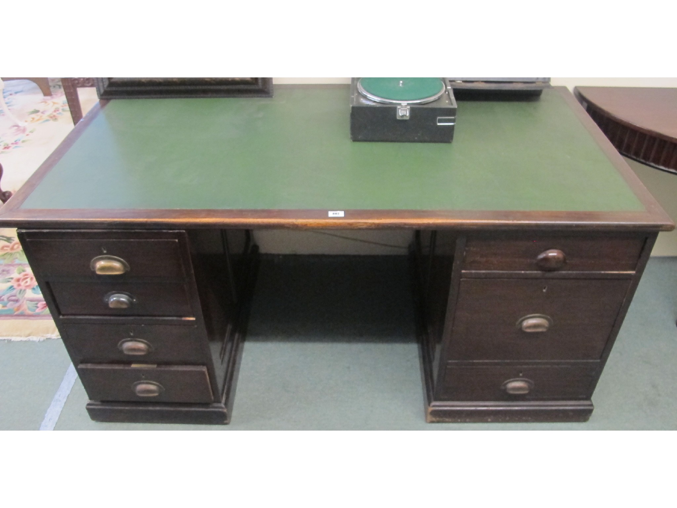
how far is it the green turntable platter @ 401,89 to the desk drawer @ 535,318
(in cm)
74.8 cm
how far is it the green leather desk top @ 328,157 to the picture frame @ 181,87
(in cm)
60.5 cm
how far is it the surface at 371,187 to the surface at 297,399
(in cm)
82.5 cm
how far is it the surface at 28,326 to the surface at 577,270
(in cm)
187.7 cm
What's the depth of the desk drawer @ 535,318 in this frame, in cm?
220.8 cm
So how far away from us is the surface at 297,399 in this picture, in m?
2.552 m
